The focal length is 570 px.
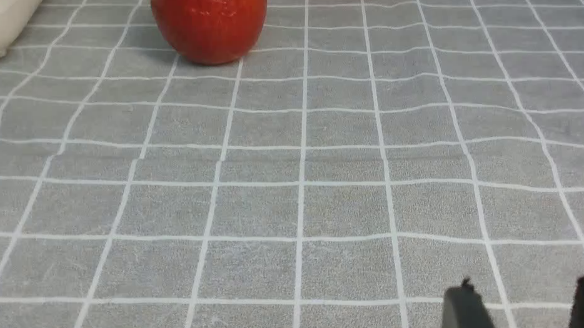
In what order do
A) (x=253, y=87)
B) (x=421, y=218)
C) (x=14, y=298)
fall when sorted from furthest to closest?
(x=253, y=87) > (x=421, y=218) > (x=14, y=298)

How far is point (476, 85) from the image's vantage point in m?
0.40

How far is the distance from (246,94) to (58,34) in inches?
6.99

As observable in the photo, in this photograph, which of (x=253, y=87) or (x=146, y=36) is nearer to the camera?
(x=253, y=87)

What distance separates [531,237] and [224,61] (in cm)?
24.3

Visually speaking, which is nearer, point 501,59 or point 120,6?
point 501,59

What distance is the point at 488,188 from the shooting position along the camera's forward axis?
31.6 cm

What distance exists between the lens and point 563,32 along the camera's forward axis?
1.496 feet

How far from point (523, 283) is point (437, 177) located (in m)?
0.08

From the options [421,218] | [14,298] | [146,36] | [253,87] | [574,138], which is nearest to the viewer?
[14,298]

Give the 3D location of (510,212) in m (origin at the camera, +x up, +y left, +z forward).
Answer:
(-0.026, -0.117, 0.302)

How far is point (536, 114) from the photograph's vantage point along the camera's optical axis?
0.37 meters

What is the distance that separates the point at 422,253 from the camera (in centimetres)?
28.0

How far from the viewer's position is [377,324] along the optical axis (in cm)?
25.0

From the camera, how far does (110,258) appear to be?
283 millimetres

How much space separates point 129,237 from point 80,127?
10.7cm

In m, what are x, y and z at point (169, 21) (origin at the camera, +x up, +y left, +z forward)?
(0.097, 0.084, 0.396)

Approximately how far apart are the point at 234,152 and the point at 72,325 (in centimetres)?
13.9

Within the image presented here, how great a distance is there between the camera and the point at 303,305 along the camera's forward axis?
258 millimetres

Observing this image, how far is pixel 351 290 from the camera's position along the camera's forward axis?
0.26m

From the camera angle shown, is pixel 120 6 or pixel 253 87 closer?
pixel 253 87

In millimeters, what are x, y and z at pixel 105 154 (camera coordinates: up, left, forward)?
(5, 112, 345)

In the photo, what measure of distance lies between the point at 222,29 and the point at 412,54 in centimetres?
14.5
